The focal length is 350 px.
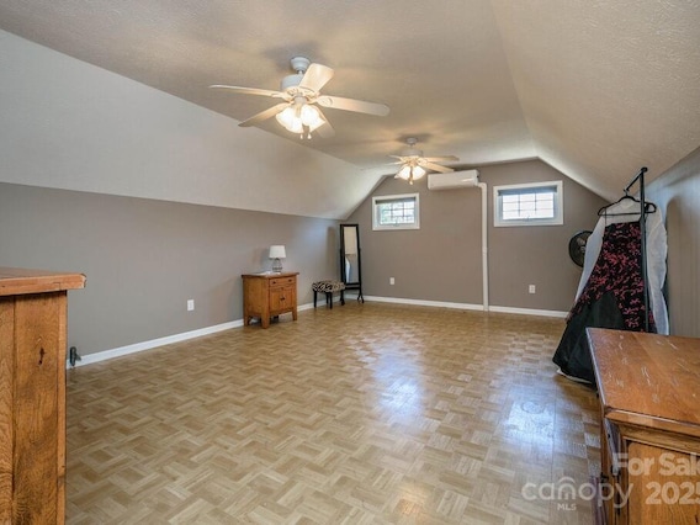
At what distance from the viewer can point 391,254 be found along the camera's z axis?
6.70 m

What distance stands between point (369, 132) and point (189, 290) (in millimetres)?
2859

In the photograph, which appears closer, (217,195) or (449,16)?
(449,16)

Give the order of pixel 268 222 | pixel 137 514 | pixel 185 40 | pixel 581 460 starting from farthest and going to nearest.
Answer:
pixel 268 222, pixel 185 40, pixel 581 460, pixel 137 514

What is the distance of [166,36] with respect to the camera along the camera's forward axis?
209cm

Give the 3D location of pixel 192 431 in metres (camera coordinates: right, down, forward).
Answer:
(-0.95, 1.02, 2.09)

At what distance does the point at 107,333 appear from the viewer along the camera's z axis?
3.49 metres

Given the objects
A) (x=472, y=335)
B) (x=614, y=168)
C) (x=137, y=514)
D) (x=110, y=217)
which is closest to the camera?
(x=137, y=514)

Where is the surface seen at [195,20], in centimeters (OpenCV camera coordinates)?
(-86, -135, 193)

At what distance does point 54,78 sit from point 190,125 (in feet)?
3.46

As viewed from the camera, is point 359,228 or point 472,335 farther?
point 359,228

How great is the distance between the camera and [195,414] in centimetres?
231

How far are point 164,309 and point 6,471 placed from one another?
12.0ft

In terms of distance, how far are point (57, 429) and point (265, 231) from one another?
15.6 feet

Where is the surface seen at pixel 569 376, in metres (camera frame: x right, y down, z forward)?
(1.78, 0.92, 2.86)

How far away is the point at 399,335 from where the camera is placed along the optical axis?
433 cm

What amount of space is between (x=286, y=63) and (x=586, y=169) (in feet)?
10.6

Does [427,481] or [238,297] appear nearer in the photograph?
[427,481]

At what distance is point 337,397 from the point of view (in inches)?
101

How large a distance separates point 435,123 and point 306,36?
195cm

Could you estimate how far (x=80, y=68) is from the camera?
2410 millimetres

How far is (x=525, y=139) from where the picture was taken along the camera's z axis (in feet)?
14.0

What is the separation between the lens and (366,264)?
22.9 ft
